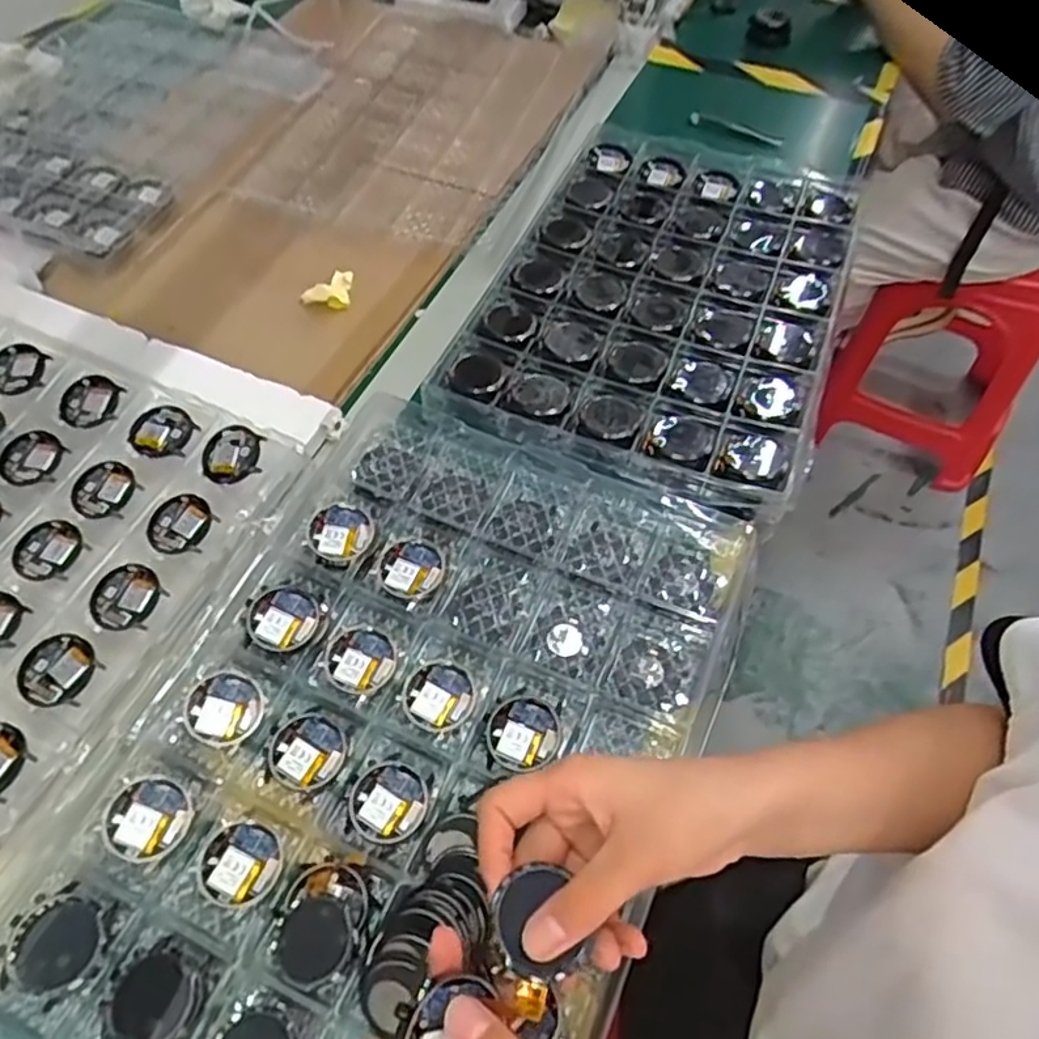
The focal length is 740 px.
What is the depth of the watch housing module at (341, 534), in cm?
51.8
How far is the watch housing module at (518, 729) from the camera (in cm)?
45.2
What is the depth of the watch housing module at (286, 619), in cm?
48.5
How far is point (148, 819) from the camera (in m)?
0.41
